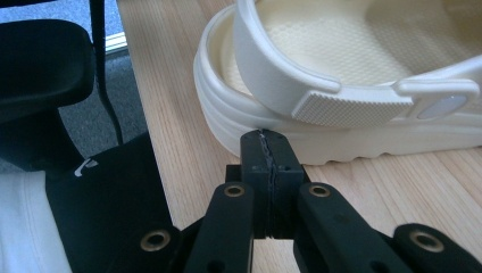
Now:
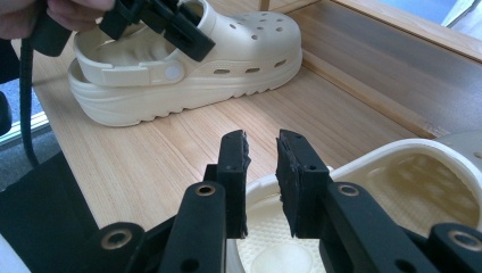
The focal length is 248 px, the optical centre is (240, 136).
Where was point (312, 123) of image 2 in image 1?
out of view
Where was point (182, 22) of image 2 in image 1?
out of view
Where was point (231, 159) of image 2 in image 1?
on the gripper
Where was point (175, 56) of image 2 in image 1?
[477, 72]
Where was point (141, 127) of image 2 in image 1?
hidden
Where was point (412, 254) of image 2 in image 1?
on the gripper
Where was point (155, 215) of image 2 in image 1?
out of view
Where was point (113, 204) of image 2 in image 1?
out of view
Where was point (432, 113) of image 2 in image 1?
out of view
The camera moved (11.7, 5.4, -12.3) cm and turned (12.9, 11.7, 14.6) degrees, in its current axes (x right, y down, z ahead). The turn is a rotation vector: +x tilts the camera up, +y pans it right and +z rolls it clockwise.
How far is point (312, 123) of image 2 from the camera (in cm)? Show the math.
Match in image 1: out of view, so can't triangulate
Depth by eye ≈ 27.4 cm
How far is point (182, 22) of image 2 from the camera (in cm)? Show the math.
Match in image 1: out of view, so can't triangulate
Depth by eye ≈ 20.0 cm
